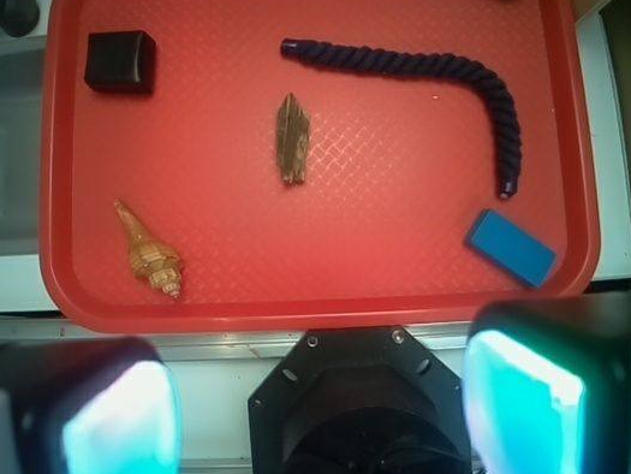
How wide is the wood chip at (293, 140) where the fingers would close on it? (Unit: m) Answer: roughly 0.024 m
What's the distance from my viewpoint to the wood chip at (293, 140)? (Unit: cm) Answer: The depth is 28.2 cm.
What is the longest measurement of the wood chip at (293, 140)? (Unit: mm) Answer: My estimate is 64 mm.
